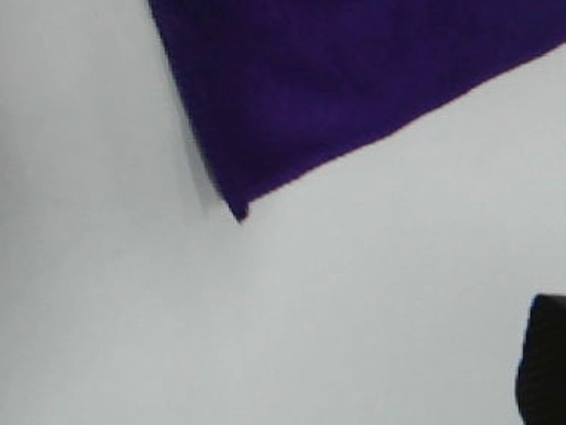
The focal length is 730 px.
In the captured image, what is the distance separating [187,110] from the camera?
0.194m

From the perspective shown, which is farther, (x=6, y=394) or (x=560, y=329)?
(x=6, y=394)

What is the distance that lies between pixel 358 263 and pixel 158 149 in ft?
0.270

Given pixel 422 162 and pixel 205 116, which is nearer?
pixel 205 116

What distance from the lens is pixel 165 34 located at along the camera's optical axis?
18.7cm

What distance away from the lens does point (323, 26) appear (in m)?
0.216

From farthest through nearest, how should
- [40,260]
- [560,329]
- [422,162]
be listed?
[422,162] → [40,260] → [560,329]

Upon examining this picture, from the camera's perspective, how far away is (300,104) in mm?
215

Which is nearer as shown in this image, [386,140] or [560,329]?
[560,329]

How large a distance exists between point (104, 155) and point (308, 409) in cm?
10.9

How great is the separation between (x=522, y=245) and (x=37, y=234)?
0.629 feet

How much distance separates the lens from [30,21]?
0.167 metres

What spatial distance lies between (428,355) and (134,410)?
11.4 cm

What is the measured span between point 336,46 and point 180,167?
2.44 inches

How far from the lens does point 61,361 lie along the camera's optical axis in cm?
18.7

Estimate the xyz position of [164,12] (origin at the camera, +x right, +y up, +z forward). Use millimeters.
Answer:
(-31, 52, 186)

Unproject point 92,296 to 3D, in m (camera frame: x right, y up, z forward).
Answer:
(-0.049, -0.022, 0.189)

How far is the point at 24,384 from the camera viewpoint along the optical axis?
0.597 ft

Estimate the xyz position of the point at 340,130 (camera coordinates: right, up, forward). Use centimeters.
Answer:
(1.8, 2.6, 22.7)

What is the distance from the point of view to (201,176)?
0.202 metres

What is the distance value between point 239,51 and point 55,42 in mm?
52

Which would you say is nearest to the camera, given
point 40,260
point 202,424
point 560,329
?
point 560,329

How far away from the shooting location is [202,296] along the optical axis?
0.684 feet
